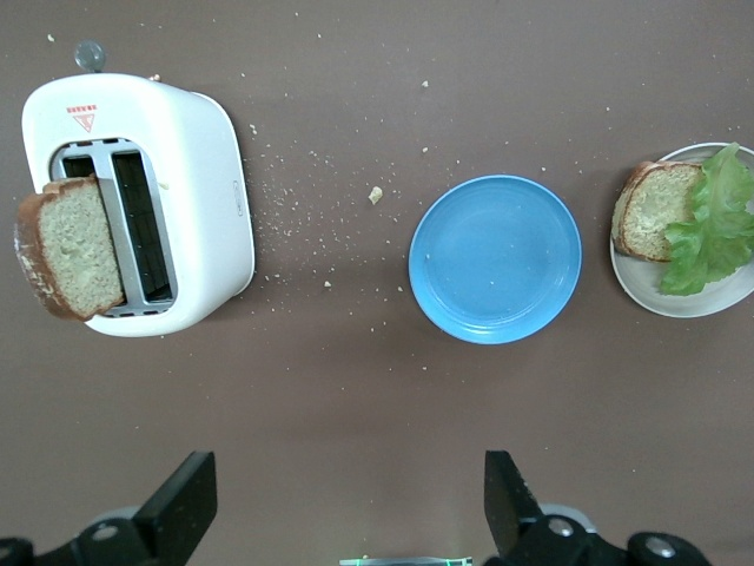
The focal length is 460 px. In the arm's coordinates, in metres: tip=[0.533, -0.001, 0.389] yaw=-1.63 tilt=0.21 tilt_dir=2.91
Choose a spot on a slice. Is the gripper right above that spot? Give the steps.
Slice: pixel (64, 242)
Spot straight below the gripper: (384, 244)
Offset right in the picture ≈ -0.233 m
Offset up in the picture ≈ 0.046 m
Picture right, in the arm's axes = (cos(yaw), sin(yaw)) = (cos(-1.63), sin(-1.63)) = (-0.059, -0.998)
Picture up, in the arm's axes = (-sin(yaw), cos(yaw)) = (0.998, -0.059)
Move = offset right · picture right + offset up · picture up = -0.233 · (-0.059, -0.998) + 0.046 · (0.998, -0.059) = (0.060, 0.230) m
New position = tip + move = (0.533, -0.001) + (0.060, 0.230) = (0.593, 0.229) m
Length of the move = √(0.060² + 0.230²) = 0.238 m
Lined up (within 0.02 m)? 0.238 ≥ 0.02, so no
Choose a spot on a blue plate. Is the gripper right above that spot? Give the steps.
Blue plate: pixel (496, 248)
Spot straight below the gripper: (384, 244)
Offset right in the picture ≈ 0.132 m
Offset up in the picture ≈ -0.004 m
Picture right, in the arm's axes = (cos(yaw), sin(yaw)) = (cos(-1.63), sin(-1.63)) = (-0.059, -0.998)
Picture up, in the arm's axes = (-sin(yaw), cos(yaw)) = (0.998, -0.059)
Move = offset right · picture right + offset up · picture up = 0.132 · (-0.059, -0.998) + (-0.004) · (0.998, -0.059) = (-0.012, -0.132) m
New position = tip + move = (0.533, -0.001) + (-0.012, -0.132) = (0.521, -0.133) m
Length of the move = √((-0.012)² + (-0.132)²) = 0.133 m
Lined up (within 0.02 m)? 0.133 ≥ 0.02, so no
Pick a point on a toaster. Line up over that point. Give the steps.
Toaster: pixel (158, 144)
Spot straight below the gripper: (384, 244)
Offset right in the picture ≈ -0.175 m
Offset up in the picture ≈ 0.116 m
Picture right, in the arm's axes = (cos(yaw), sin(yaw)) = (cos(-1.63), sin(-1.63)) = (-0.059, -0.998)
Picture up, in the arm's axes = (-sin(yaw), cos(yaw)) = (0.998, -0.059)
Move = offset right · picture right + offset up · picture up = -0.175 · (-0.059, -0.998) + 0.116 · (0.998, -0.059) = (0.126, 0.168) m
New position = tip + move = (0.533, -0.001) + (0.126, 0.168) = (0.659, 0.167) m
Length of the move = √(0.126² + 0.168²) = 0.210 m
Already lined up (within 0.02 m)? 0.210 ≥ 0.02, so no
